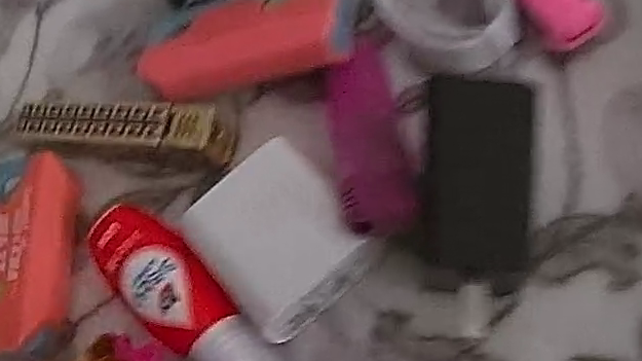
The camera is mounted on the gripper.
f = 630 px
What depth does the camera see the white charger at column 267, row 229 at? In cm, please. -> 17.4 cm
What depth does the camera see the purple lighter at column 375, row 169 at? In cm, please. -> 16.8 cm
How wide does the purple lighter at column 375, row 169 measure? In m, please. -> 0.019 m
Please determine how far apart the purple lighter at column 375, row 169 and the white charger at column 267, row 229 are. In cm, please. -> 3.4 cm
